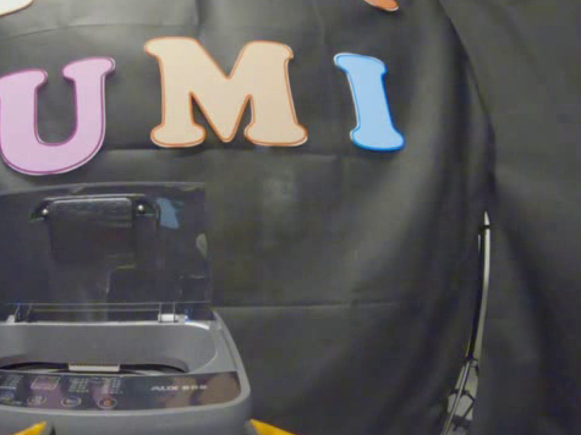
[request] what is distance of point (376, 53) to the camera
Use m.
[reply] about 1.012m
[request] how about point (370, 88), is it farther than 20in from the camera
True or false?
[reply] true
